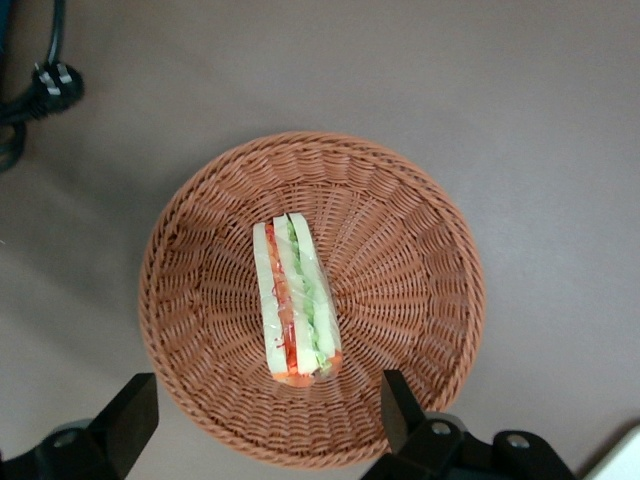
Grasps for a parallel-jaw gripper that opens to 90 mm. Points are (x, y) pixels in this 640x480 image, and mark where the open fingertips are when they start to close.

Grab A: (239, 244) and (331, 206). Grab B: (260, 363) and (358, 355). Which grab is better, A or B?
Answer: B

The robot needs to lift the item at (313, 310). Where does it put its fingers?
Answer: [[248, 360], [365, 328]]

